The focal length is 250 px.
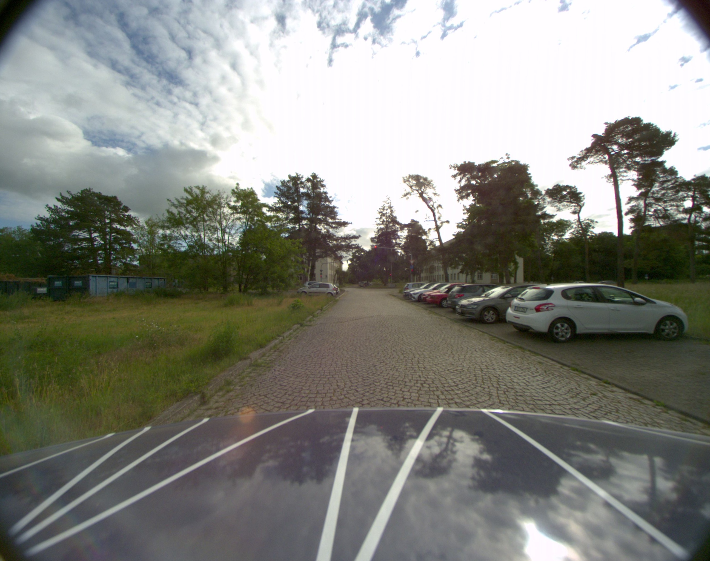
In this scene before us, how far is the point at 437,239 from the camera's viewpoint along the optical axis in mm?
42575

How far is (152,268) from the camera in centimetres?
4955

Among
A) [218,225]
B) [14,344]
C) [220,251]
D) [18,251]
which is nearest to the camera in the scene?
[14,344]

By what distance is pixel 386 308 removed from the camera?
16077 mm

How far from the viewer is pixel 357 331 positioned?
8.51 metres

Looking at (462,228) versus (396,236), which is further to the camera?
(396,236)

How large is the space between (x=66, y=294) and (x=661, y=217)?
73.6m

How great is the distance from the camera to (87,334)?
25.6 feet

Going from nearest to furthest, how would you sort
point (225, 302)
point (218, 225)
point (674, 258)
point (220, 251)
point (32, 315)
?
point (32, 315), point (225, 302), point (218, 225), point (220, 251), point (674, 258)

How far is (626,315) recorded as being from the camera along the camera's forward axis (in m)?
6.16

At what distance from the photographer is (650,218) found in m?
43.1

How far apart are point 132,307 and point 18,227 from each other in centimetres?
6481

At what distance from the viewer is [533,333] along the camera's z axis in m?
6.42

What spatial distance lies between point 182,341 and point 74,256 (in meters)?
53.1

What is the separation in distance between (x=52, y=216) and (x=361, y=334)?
5954cm

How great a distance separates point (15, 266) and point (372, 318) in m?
73.6

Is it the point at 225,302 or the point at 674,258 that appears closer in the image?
the point at 225,302

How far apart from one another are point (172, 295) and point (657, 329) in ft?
82.5

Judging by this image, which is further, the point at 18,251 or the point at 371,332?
the point at 18,251

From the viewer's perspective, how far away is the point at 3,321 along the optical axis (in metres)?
9.66

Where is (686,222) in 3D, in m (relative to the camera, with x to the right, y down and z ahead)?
(49.42, -9.08, 37.39)

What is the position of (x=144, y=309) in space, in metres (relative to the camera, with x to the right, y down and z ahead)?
(-11.25, 1.41, 13.22)

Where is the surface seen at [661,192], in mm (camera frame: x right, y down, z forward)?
(53690, -15925, 43940)
